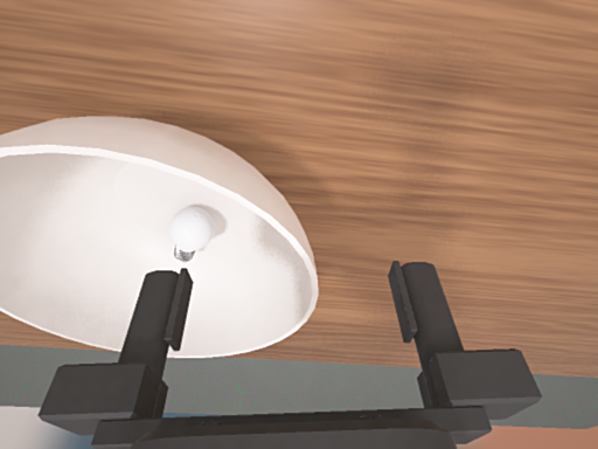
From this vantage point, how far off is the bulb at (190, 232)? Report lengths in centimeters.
20.6 cm

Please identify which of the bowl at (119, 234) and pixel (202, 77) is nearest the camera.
pixel (202, 77)

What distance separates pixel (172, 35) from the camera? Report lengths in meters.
0.151 m

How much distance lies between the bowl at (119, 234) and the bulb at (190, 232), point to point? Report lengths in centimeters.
7.0 cm

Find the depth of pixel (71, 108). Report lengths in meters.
0.178 m

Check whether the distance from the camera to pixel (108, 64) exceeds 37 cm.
no

